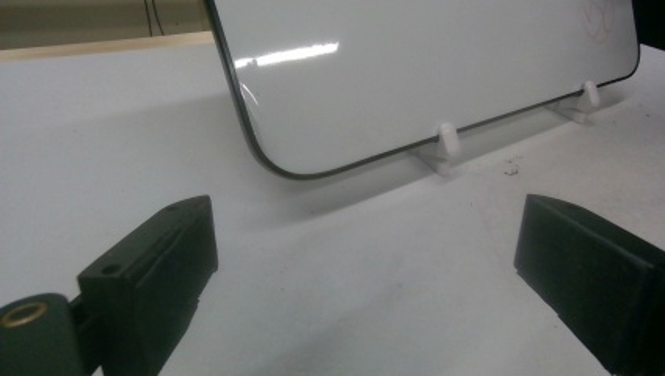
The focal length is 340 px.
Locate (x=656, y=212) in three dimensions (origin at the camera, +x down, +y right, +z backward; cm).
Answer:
(1.6, 21.5, -22.2)

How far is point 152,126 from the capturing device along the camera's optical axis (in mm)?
257

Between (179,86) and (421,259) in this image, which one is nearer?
(421,259)

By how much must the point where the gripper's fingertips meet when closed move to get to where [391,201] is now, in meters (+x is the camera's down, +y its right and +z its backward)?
(0.002, 0.027, -0.101)

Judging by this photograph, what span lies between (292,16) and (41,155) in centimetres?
19.1

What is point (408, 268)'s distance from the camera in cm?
17.7

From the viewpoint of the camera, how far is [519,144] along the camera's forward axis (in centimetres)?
27.1

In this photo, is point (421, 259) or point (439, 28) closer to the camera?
point (421, 259)

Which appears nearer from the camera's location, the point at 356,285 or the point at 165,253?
the point at 165,253

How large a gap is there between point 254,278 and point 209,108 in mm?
169

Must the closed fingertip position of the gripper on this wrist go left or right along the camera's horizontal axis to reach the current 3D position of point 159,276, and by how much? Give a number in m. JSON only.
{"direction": "left", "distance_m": 0.044}

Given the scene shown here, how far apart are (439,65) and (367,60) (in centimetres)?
5.5

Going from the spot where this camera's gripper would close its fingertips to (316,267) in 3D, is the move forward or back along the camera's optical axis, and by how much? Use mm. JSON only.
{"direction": "forward", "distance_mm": 62}

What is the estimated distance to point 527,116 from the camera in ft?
1.006

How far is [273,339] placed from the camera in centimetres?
14.6

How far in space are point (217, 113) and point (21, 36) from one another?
139.5 centimetres

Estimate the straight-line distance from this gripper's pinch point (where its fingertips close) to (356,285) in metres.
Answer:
0.070

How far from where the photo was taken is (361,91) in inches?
7.83

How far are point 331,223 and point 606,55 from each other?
0.308 meters

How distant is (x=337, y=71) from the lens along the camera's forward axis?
0.193 metres

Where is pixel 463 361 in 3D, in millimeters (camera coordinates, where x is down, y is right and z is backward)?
(75, 57, -145)

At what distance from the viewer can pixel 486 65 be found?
0.241m

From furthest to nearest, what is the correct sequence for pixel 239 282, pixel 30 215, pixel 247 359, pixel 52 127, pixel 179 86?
pixel 179 86
pixel 52 127
pixel 30 215
pixel 239 282
pixel 247 359

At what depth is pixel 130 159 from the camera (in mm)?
228

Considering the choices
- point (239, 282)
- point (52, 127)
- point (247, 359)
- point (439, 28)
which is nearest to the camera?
point (247, 359)

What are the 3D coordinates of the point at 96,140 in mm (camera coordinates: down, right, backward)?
(-34, -167, -240)

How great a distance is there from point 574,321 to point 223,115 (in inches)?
10.25
